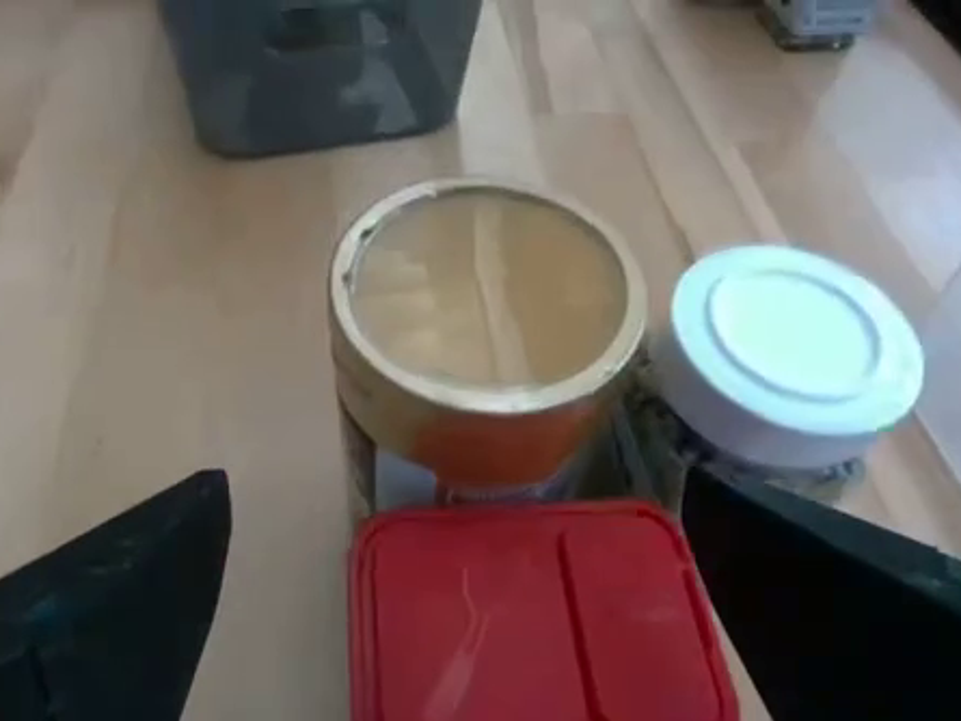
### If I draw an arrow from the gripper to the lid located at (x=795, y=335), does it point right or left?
Right

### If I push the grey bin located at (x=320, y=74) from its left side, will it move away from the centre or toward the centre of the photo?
Toward the centre

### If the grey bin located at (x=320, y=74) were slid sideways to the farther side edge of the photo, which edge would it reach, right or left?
Right

